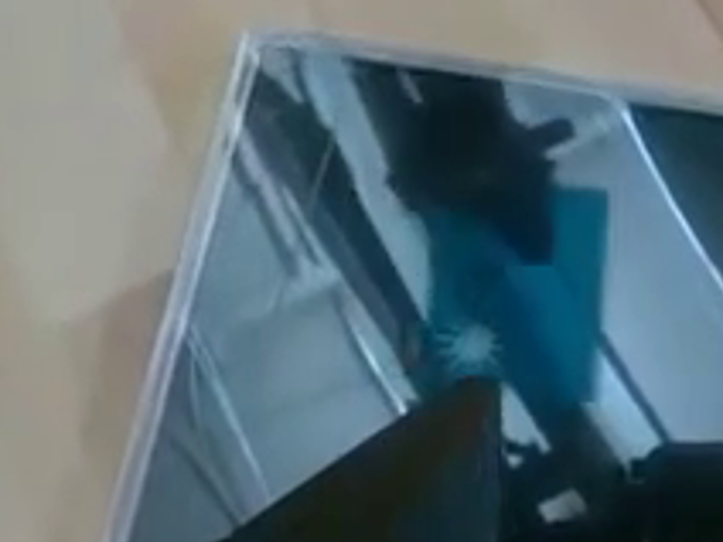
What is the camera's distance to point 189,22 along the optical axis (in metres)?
0.283

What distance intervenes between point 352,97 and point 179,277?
0.057 meters

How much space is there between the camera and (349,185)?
0.858 ft

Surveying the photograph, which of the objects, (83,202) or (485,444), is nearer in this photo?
(485,444)

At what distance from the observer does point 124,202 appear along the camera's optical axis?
0.277m

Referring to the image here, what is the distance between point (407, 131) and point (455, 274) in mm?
36

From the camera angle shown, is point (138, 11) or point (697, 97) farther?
point (138, 11)

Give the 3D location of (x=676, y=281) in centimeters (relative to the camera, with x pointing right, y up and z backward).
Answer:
(6.9, -0.2, -23.6)

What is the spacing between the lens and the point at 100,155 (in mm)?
282

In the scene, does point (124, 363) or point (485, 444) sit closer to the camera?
point (485, 444)

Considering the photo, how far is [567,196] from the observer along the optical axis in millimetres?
247

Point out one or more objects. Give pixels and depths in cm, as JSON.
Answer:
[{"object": "smoky grey jewel case", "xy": [663, 356], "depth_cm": 23.4}]

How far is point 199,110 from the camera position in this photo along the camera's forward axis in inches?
10.93

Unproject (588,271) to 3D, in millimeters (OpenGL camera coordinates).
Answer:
(50, 0, -242)

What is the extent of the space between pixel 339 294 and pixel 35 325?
71 millimetres

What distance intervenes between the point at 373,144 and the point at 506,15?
0.146 ft

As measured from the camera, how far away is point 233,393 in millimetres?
259

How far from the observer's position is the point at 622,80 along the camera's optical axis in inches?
9.90
